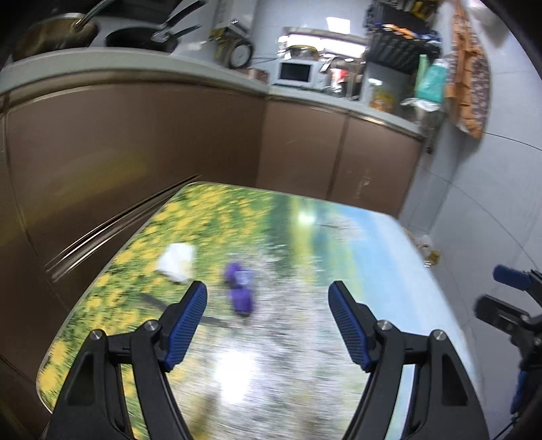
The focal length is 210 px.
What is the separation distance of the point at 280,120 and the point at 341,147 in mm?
369

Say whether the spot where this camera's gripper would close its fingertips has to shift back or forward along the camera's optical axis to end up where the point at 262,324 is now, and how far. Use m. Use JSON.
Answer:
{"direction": "forward", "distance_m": 0.093}

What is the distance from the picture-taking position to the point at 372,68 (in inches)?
42.84

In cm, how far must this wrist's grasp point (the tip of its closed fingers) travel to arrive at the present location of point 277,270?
17.5

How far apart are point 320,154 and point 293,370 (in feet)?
3.567

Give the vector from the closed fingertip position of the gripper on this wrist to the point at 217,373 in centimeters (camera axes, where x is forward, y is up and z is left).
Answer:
(3.3, -10.8, 4.9)

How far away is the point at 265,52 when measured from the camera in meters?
1.274

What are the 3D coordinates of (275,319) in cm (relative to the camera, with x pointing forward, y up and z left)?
(23.1, -10.9, -0.9)

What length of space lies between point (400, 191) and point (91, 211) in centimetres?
133.4

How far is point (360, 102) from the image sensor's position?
4.156 feet

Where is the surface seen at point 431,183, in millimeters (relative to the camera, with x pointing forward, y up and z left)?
(767, 217, -796)

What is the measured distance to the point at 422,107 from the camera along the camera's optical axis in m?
0.610

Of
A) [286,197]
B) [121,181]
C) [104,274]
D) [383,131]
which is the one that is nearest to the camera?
[104,274]

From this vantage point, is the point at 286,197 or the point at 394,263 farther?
the point at 286,197

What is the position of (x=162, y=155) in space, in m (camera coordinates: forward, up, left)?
(0.487, 0.196, 0.286)

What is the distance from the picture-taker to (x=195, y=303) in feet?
0.311

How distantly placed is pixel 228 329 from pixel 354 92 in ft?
5.638

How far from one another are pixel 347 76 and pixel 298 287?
1.639 meters

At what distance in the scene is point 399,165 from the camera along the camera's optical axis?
3.089 ft

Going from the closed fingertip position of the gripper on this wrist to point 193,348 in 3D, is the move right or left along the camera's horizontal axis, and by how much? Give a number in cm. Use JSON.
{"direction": "left", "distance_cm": 7.8}

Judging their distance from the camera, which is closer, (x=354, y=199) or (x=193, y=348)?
(x=193, y=348)

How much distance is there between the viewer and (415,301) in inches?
10.57

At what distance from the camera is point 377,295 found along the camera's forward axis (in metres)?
0.276

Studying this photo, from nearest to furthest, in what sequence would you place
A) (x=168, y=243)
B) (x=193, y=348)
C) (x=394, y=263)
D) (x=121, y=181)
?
(x=193, y=348) → (x=168, y=243) → (x=394, y=263) → (x=121, y=181)

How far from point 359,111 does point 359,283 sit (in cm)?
96.4

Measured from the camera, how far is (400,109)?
1130mm

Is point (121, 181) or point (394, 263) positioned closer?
point (394, 263)
